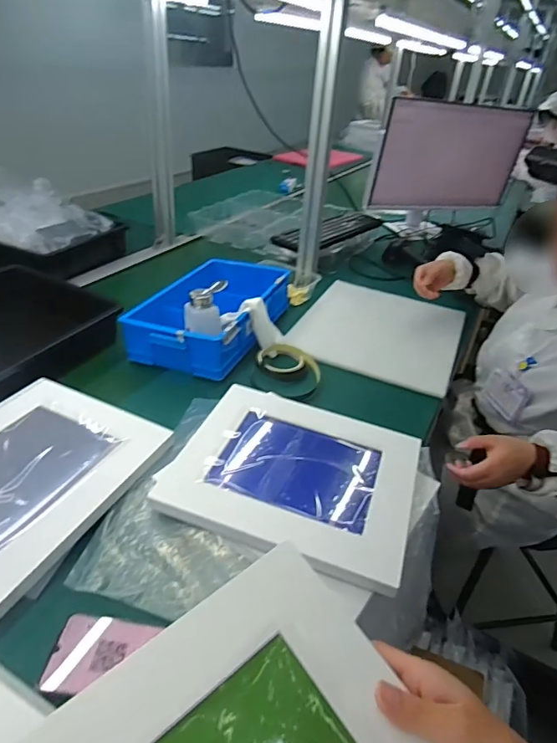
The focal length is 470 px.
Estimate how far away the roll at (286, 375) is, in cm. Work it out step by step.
Edges: (255, 361), (320, 381)
True span ≈ 12.4 cm
Apparent span = √((320 - 255)² + (381 - 361)²) = 68 px
Depth = focal length · true span / apparent span = 470 · 12.4 / 68 = 85.7 cm
